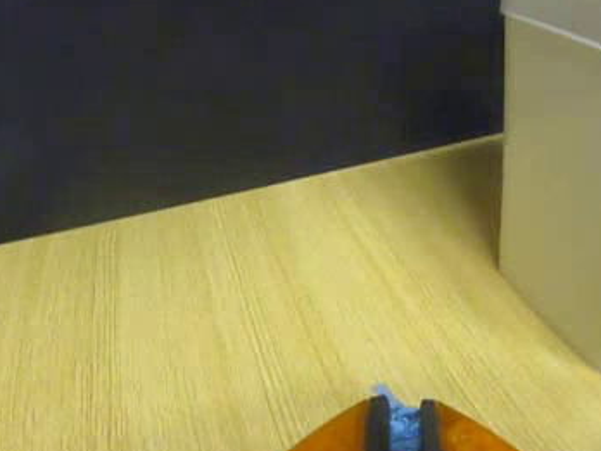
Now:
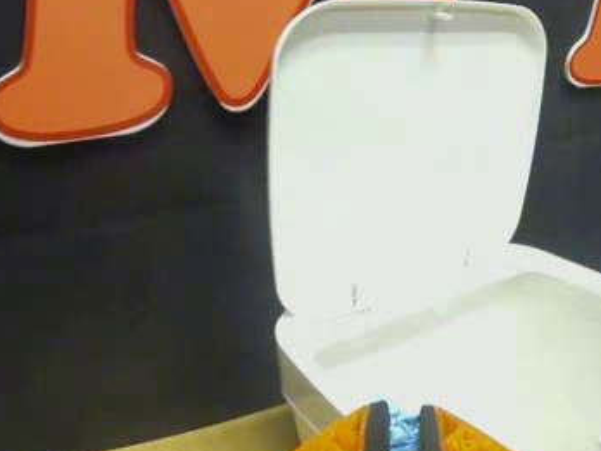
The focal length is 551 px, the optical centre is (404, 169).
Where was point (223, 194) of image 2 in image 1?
out of view
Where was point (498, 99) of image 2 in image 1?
out of view
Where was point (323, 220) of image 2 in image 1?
out of view
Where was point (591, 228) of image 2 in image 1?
out of view
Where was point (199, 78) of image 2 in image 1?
out of view
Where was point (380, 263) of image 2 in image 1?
out of view
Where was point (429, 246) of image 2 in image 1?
out of view
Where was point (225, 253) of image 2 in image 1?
out of view
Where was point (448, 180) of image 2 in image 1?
out of view
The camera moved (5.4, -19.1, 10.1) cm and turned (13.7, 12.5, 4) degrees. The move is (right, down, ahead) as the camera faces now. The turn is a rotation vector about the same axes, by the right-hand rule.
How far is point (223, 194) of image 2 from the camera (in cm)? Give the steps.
In image 1: out of view, so can't triangulate
Estimated depth ~ 44.8 cm
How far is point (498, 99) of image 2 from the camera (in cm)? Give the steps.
In image 1: out of view, so can't triangulate
Estimated depth ~ 37.5 cm
